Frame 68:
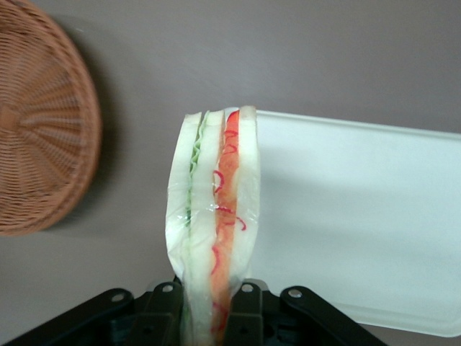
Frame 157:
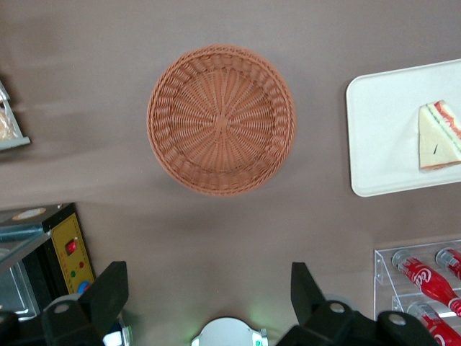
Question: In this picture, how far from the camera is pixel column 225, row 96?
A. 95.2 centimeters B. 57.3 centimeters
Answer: B.

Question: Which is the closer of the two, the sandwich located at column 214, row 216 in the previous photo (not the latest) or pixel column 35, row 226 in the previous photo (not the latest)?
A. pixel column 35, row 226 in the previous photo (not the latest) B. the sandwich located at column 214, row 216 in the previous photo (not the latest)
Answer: B.

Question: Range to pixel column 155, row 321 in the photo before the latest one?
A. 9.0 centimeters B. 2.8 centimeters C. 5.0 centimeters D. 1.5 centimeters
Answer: A.

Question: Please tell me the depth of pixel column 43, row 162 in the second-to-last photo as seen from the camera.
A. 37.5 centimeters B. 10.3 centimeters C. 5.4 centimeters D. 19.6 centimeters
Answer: A.

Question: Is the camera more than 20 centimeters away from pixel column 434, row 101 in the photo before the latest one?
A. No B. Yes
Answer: B.

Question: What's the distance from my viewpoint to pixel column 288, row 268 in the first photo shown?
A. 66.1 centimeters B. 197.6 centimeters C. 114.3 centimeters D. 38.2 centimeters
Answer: D.

